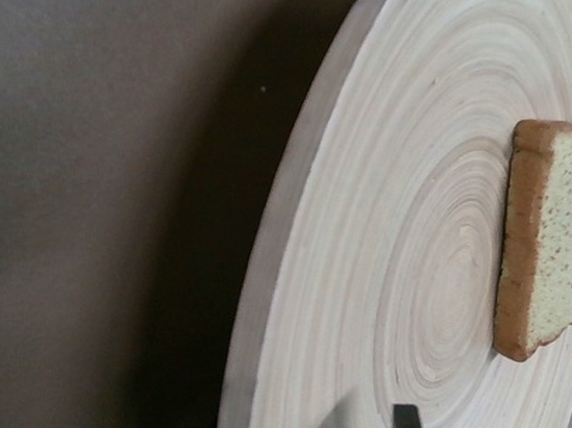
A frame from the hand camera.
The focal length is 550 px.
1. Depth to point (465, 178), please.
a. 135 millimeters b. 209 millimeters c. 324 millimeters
b
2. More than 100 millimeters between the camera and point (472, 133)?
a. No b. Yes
b
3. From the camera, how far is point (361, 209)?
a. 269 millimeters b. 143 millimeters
b
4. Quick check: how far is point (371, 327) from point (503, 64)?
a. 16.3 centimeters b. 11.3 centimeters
b
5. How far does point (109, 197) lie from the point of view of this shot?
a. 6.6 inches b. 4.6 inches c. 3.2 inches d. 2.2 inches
b
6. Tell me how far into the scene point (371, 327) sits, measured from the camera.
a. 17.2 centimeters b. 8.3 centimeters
a
